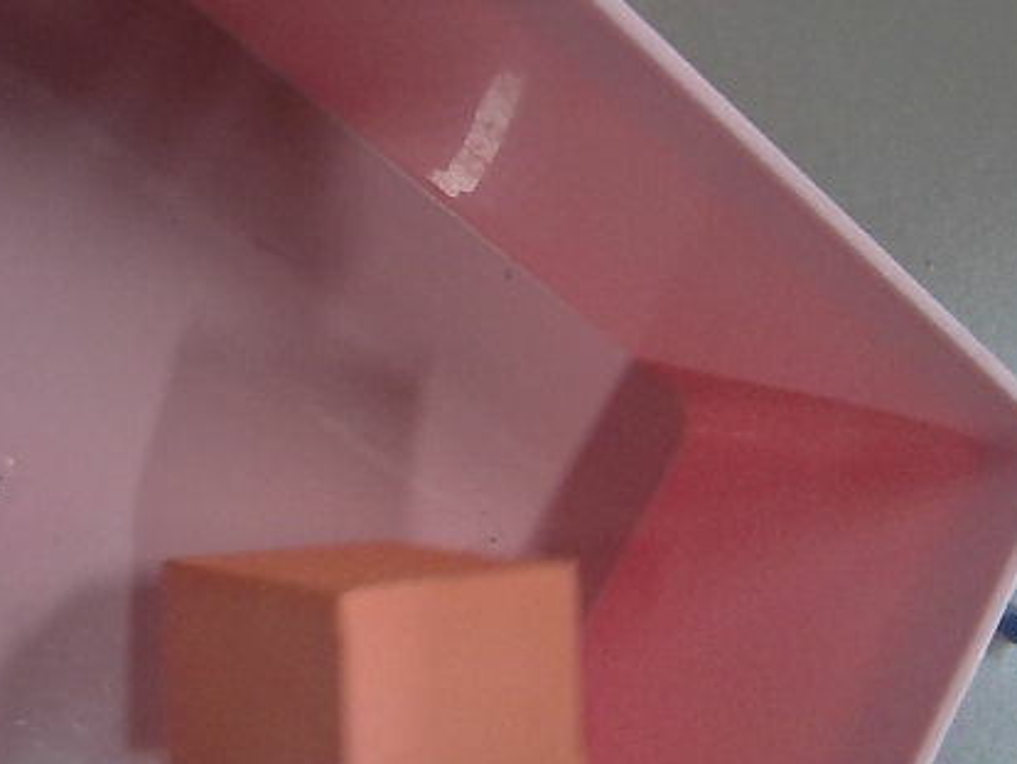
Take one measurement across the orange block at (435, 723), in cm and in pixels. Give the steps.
Actual size ≈ 9.1 cm
Endpoints: (171, 739), (578, 715)
Apparent size = √((578 - 171)² + (739 - 715)²) = 408 px
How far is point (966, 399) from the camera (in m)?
0.232
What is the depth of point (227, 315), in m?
0.262
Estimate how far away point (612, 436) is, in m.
0.307
